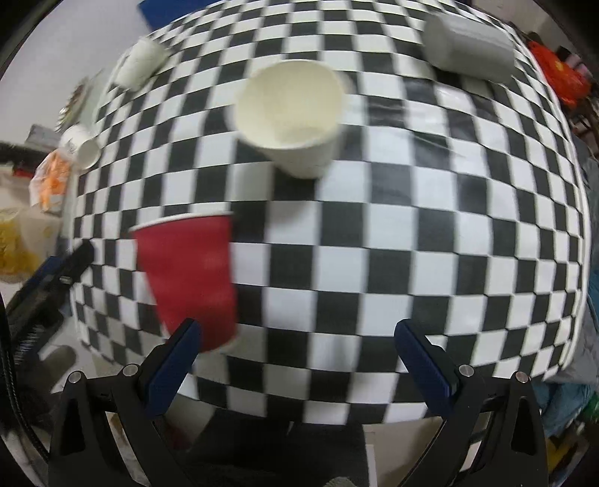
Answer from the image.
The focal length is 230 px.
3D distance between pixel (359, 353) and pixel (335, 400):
61 mm
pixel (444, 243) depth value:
183 mm
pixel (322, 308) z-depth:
205 mm
